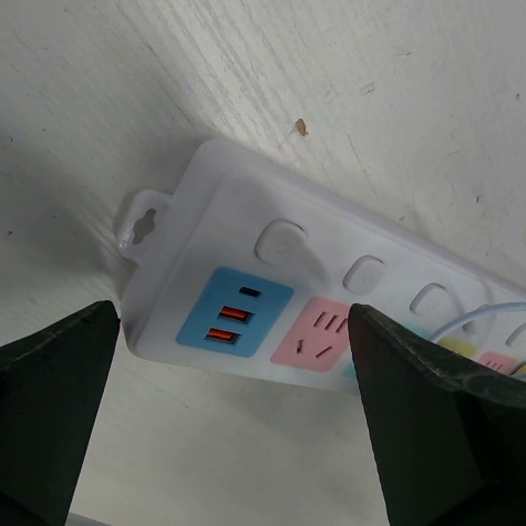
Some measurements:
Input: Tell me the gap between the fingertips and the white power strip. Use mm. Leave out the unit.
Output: 20
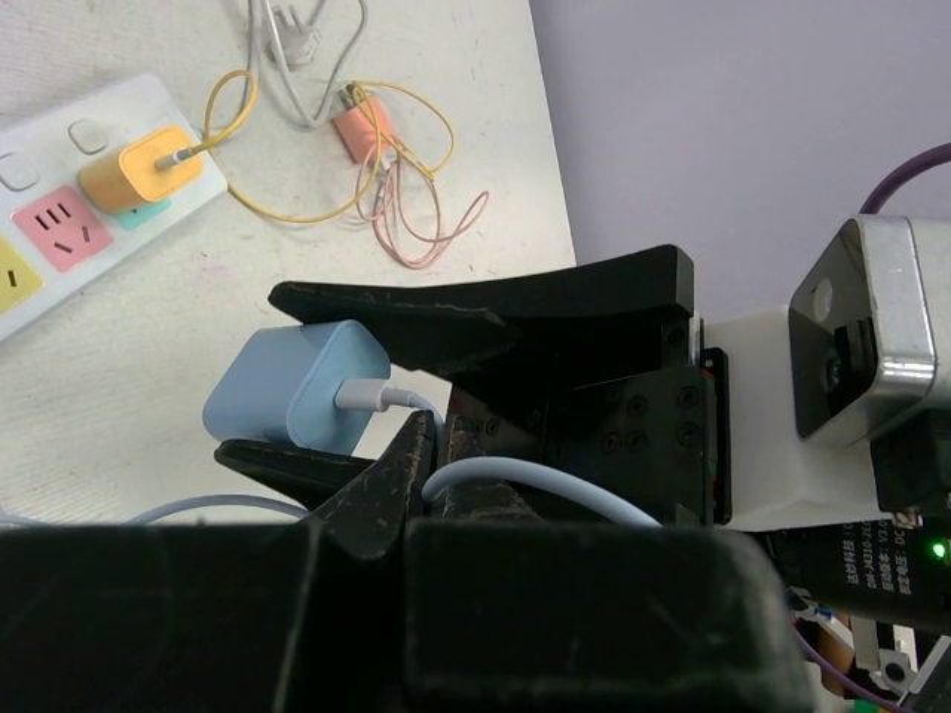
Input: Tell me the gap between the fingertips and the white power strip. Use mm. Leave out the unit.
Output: 252
